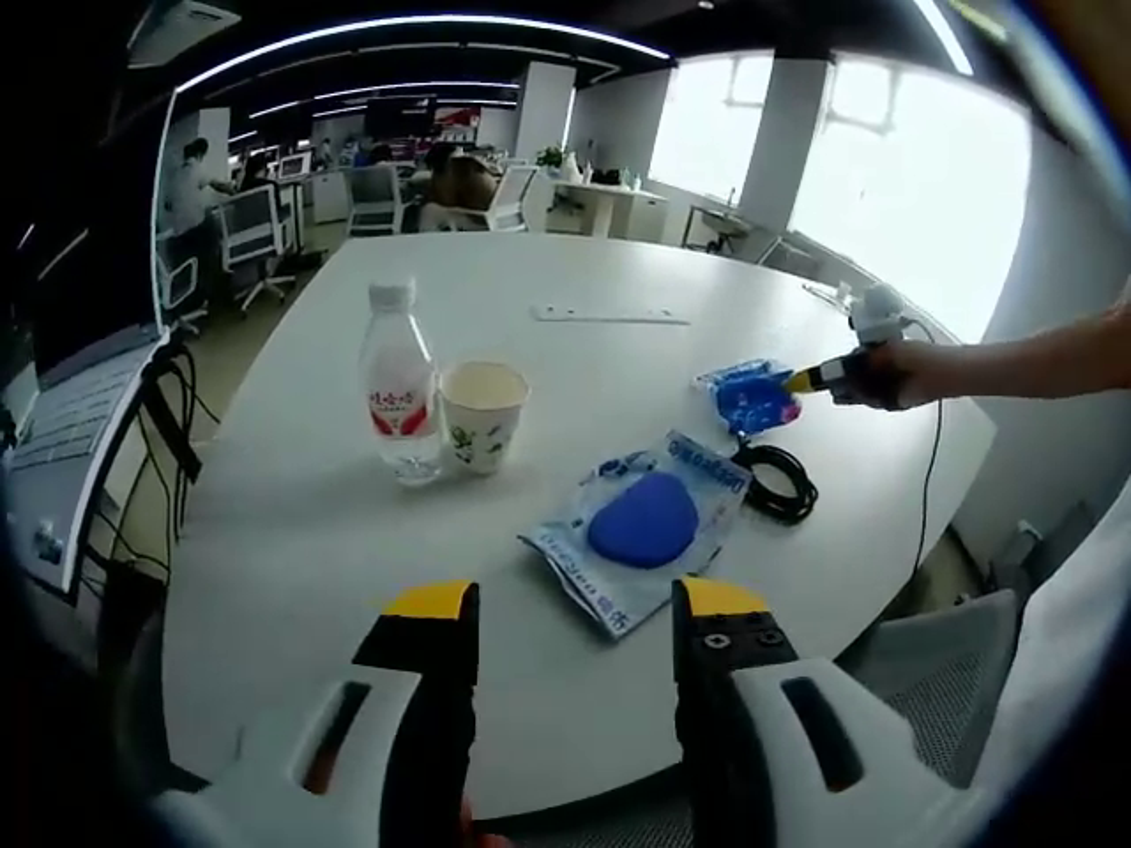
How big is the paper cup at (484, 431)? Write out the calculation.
Physical size ≈ 9.6 cm
Opposite edges: (484, 363), (484, 474)
Size in pixels = 474 - 363 = 111 px
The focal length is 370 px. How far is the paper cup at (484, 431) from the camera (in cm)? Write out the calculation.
Depth = focal length · physical size / size in pixels = 370 · 9.6 / 111 = 32.0 cm
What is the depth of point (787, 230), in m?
2.40
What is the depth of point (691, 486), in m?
0.34
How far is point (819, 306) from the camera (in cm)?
109.9
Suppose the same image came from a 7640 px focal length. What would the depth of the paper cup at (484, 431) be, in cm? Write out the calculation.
Depth = focal length · physical size / size in pixels = 7640 · 9.6 / 111 = 660.8 cm
